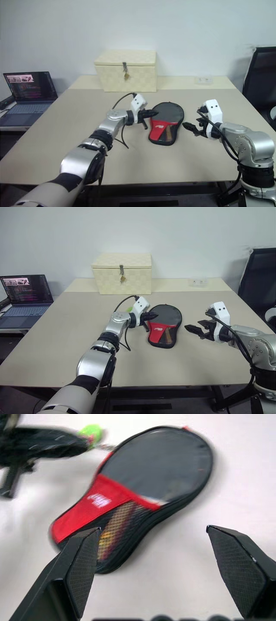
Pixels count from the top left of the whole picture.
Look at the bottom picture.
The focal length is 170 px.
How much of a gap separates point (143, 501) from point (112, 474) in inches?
2.81

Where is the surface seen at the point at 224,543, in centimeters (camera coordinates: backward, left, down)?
(-8.6, -4.5, 1.3)

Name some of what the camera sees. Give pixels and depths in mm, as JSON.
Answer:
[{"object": "green charm", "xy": [91, 432], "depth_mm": 326}]

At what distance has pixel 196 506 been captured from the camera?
218mm

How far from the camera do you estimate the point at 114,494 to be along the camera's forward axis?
24.2 centimetres

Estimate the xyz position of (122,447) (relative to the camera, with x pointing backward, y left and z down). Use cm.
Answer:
(-28.8, 2.3, -11.9)

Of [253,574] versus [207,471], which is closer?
[253,574]

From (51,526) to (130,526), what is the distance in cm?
11.1

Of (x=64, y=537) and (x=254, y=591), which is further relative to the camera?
(x=64, y=537)

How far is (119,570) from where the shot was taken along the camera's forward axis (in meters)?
0.20

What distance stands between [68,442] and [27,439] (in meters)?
0.04

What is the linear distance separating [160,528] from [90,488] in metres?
0.12

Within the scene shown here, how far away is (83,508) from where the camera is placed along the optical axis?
239mm

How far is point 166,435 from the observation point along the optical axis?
285 mm

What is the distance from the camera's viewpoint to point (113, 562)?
0.20m

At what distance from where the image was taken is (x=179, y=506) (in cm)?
22.4

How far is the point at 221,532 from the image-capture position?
8.9 cm

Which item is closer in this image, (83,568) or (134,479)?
(83,568)
